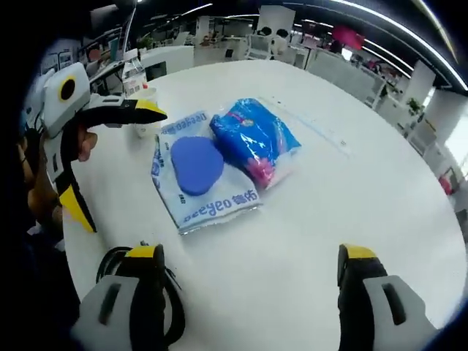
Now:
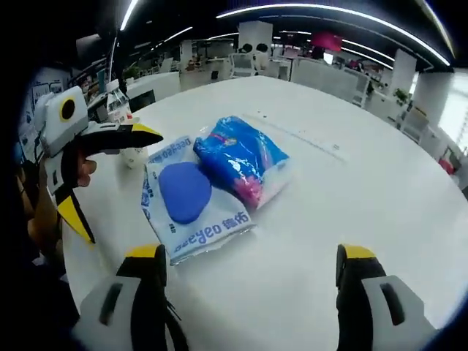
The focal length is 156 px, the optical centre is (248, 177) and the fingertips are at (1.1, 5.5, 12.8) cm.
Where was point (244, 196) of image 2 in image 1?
[256, 176]
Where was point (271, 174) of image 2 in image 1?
[284, 159]
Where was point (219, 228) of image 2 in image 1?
[229, 203]
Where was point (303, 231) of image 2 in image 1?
[306, 216]
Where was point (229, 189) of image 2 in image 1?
[241, 167]
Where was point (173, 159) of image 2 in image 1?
[187, 132]
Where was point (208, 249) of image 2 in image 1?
[217, 222]
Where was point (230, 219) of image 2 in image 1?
[240, 195]
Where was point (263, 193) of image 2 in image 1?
[274, 175]
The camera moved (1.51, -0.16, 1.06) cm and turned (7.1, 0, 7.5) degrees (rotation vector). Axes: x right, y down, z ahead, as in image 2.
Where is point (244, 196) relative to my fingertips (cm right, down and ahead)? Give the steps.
In image 1: (256, 176)
Lens distortion: small
Corrected for the turn = (256, 176) rotated by (-7.1, 0, -7.5) degrees = (257, 194)
Shift in x = 257 - 244 = 13 px
Pixels from centre = 257 - 248 = 9 px
Depth = (focal length × move right - pixels from centre × move ahead) / shift = (156 × 1.51 - 9 × 1.06) / 13 = (235.56 - 9.54) / 13 = 226.02 / 13 = 17.4 cm
Right of the camera = (x - centre x) × depth / focal length = (244 - 248) × 17.4 / 156 = -0.4 cm
Down from the camera = (y - centre y) × depth / focal length = (196 - 177) × 17.4 / 156 = 2.1 cm
From the fingertips = (right, down, depth) - fingertips = (-0.4, 2.1, 17.4) - (1.1, 5.5, 12.8) = (-1.5, -3.4, 4.6) cm
Between the fingers? no
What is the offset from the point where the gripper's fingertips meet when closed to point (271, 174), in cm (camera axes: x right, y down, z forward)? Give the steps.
In image 1: (284, 159)
Lens distortion: too large to triangulate
Depth ≈ 17.2 cm
Right of the camera = (x - centre x) × depth / focal length = (271 - 248) × 17.2 / 156 = 2.5 cm
Down from the camera = (y - centre y) × depth / focal length = (174 - 177) × 17.2 / 156 = -0.3 cm
From the fingertips = (right, down, depth) - fingertips = (2.5, -0.3, 17.2) - (1.1, 5.5, 12.8) = (1.4, -5.8, 4.4) cm
Between the fingers? no
